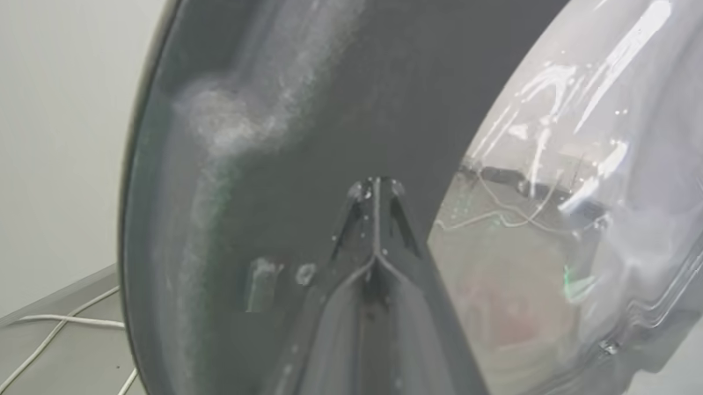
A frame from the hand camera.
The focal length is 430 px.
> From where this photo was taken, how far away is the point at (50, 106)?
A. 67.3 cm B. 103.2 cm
A. 67.3 cm
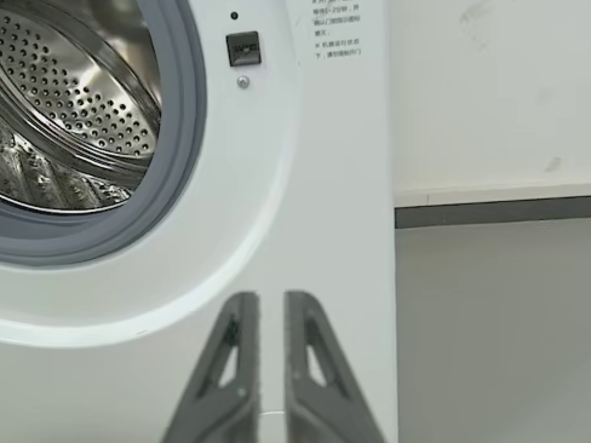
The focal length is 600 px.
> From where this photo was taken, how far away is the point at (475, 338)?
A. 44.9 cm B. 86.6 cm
B. 86.6 cm
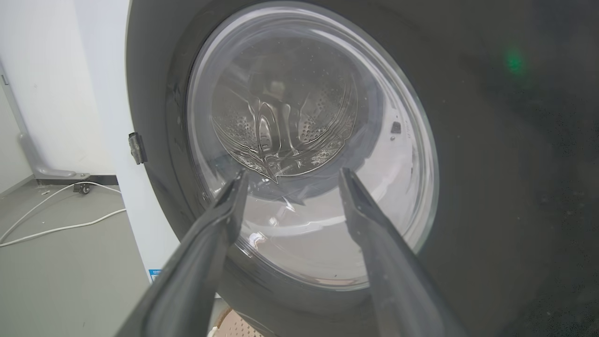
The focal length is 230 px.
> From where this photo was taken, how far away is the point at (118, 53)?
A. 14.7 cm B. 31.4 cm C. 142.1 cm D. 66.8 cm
B. 31.4 cm
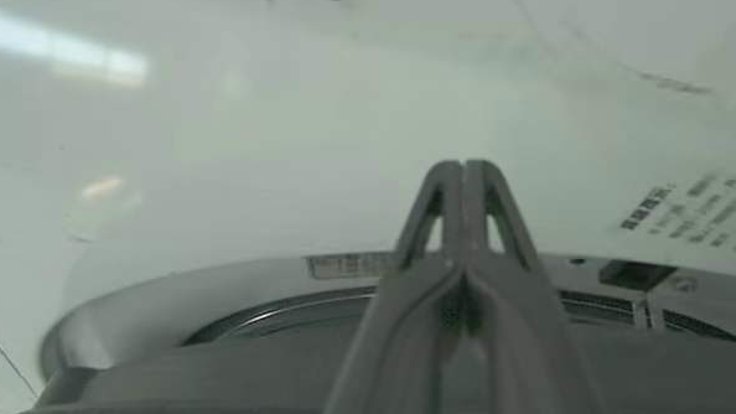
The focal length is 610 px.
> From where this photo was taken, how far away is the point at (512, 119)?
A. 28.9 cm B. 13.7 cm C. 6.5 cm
B. 13.7 cm
